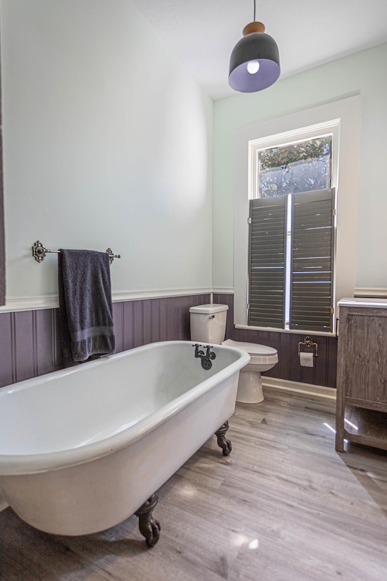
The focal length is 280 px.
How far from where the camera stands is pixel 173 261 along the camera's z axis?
2.44 meters

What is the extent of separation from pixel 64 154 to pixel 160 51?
134 cm

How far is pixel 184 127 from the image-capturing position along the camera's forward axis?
2497 mm

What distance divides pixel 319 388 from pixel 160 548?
6.05 ft

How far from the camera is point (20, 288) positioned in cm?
138

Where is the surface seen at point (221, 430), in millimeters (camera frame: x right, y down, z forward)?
(167, 817, 1624)

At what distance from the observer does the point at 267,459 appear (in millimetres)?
1606

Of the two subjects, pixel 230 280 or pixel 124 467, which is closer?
pixel 124 467

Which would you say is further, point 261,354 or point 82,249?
point 261,354

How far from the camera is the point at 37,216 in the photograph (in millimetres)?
1442

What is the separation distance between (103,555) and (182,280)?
1883mm

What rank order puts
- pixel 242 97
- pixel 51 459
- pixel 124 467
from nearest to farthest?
1. pixel 51 459
2. pixel 124 467
3. pixel 242 97

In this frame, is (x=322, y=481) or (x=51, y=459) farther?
(x=322, y=481)

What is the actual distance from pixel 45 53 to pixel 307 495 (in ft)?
8.45

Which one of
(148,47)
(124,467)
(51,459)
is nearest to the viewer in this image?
(51,459)

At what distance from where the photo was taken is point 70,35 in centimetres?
158

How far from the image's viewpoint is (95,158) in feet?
5.73

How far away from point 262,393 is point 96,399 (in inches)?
60.0

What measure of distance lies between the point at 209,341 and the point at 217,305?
410 millimetres

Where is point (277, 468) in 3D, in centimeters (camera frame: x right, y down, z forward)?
(46, 98, 153)

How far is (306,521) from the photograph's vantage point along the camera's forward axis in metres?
1.18

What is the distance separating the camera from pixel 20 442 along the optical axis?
115 centimetres

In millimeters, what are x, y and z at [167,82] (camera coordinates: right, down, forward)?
(-213, -1682, 2287)
